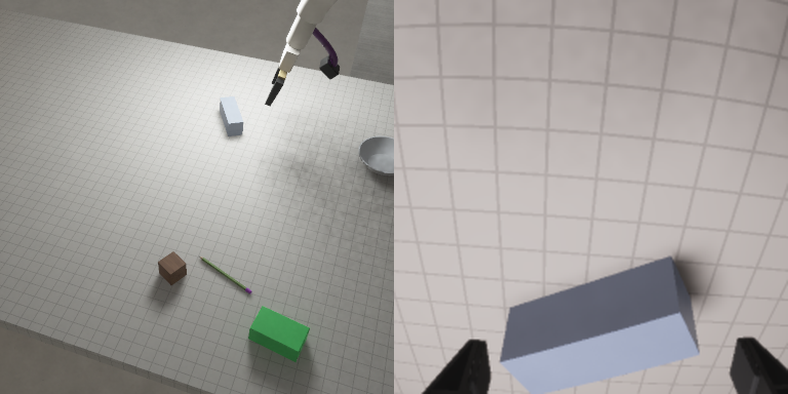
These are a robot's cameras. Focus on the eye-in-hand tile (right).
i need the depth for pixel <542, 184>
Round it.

About 9 in.

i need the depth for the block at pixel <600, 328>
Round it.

About 9 in.

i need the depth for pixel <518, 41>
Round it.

About 7 in.

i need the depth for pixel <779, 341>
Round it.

About 11 in.

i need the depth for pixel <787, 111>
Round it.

About 8 in.

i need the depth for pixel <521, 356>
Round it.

About 9 in.

